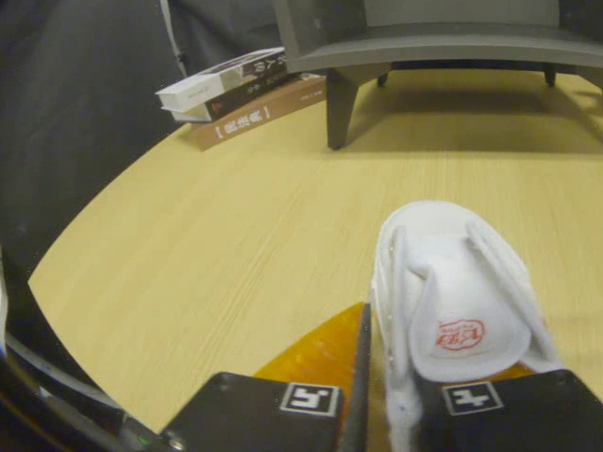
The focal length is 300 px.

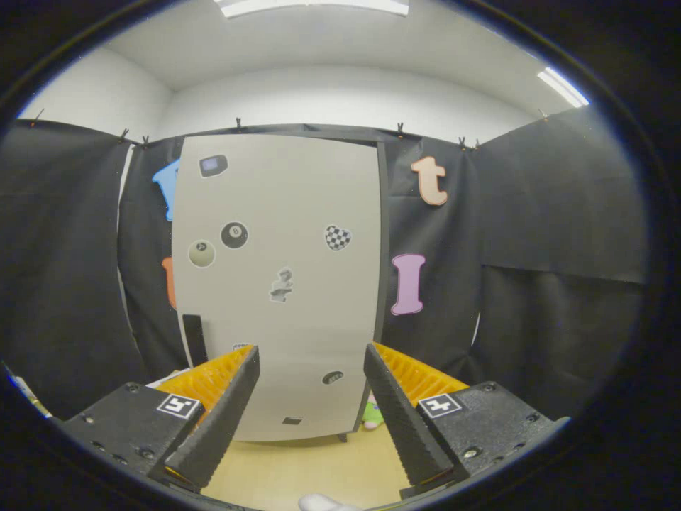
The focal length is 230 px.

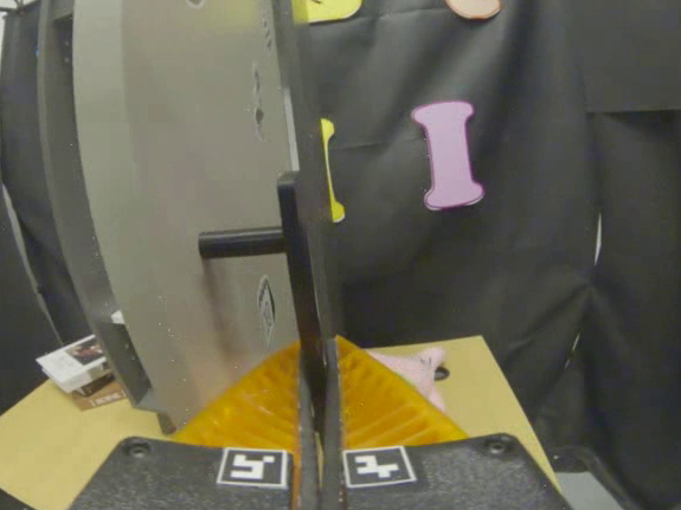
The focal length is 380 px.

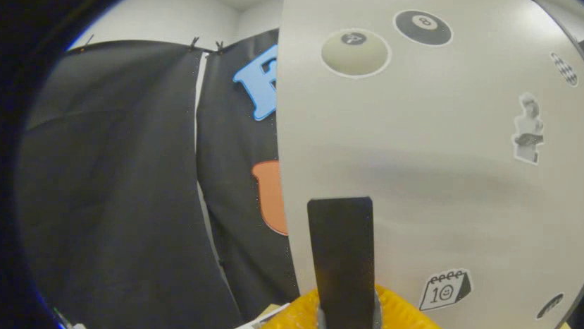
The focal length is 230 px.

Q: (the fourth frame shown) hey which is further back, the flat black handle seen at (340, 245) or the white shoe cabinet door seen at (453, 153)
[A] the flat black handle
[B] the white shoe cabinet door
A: B
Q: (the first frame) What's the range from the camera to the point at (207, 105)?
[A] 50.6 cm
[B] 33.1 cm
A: B
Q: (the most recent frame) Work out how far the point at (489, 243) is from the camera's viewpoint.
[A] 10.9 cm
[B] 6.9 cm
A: A
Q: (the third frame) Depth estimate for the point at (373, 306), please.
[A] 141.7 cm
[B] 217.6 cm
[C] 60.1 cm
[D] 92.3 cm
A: C
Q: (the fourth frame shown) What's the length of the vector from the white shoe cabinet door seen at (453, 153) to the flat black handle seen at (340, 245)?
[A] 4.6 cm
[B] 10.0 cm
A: B
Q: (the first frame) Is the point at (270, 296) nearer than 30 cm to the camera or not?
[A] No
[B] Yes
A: B
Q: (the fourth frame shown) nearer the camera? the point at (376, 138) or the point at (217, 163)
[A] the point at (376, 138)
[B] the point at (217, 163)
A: A
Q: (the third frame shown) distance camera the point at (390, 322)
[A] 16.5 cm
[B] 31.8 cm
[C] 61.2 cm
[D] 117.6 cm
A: C
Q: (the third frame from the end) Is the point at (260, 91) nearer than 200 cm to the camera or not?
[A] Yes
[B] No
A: A
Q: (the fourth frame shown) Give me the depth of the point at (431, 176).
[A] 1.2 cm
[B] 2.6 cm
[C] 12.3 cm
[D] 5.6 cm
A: C
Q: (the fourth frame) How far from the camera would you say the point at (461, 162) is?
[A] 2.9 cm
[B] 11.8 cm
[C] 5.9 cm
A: B
